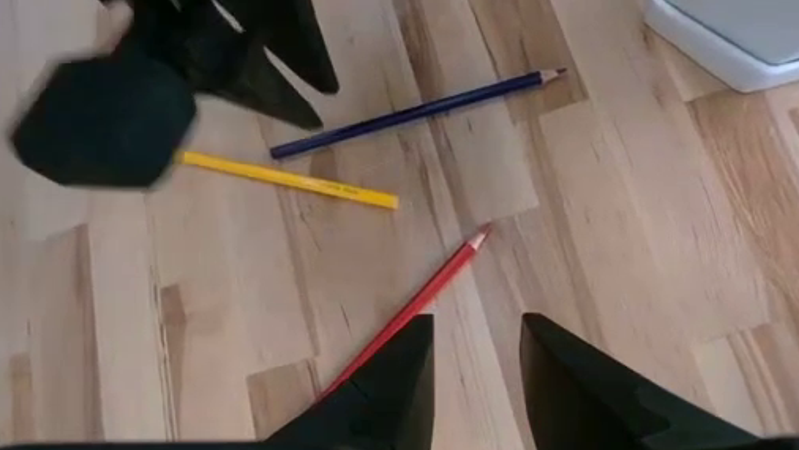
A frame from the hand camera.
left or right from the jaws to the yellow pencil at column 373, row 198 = left
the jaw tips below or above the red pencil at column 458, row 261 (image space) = below
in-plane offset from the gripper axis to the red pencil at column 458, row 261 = right by 0.1 inches, then down by 1.7 inches
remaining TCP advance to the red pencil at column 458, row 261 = 5.9 inches
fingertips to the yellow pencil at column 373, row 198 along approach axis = 6.9 inches
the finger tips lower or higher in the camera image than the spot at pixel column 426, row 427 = higher
